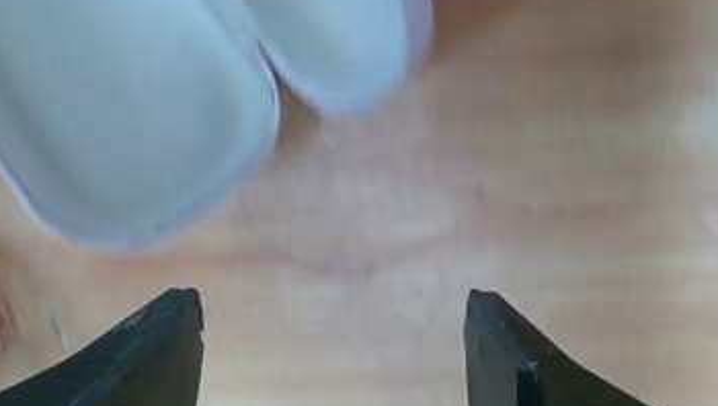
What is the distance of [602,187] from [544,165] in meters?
0.013

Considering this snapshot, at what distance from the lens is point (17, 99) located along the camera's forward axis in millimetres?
195

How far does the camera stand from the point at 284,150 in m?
0.215

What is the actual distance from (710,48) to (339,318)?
0.109 meters

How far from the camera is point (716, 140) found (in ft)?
0.599

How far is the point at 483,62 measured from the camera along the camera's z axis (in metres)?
0.193

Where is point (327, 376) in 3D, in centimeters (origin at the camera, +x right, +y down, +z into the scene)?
(-0.8, 4.6, 23.3)

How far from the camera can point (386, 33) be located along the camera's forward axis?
0.619 ft

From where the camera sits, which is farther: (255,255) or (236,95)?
(255,255)

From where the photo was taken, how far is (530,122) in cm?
19.4

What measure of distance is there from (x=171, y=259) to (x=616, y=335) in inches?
4.54

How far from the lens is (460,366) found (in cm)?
21.9

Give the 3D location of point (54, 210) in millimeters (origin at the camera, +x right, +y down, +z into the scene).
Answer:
(-66, 2, 191)

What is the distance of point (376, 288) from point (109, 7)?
0.091 meters

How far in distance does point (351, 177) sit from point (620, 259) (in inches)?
2.55

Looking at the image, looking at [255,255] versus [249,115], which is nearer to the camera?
[249,115]

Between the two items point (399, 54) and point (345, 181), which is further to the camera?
point (345, 181)

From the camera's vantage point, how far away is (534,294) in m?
0.207

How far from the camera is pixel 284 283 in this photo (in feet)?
0.747

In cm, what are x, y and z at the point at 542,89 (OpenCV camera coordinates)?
(4.0, -2.5, 19.0)

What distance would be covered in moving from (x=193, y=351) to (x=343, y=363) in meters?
0.093
